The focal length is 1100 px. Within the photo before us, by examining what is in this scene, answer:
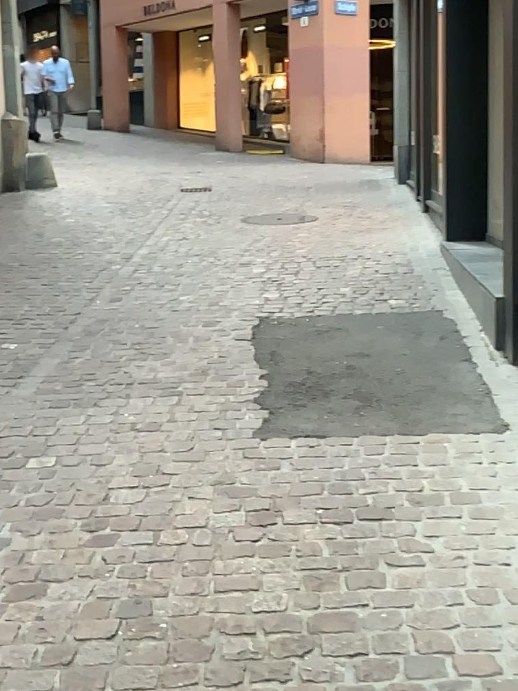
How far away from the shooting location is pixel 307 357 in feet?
16.5

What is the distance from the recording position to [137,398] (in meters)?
4.54

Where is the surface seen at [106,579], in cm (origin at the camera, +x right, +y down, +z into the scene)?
(-39, 60, 297)

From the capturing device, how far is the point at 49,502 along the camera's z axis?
3.51m

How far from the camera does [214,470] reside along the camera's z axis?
3.72 m

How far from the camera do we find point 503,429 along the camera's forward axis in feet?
13.1

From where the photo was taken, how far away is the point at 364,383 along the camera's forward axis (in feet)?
15.1

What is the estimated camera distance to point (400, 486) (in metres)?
3.51

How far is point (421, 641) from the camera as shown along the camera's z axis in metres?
2.59

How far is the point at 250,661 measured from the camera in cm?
255
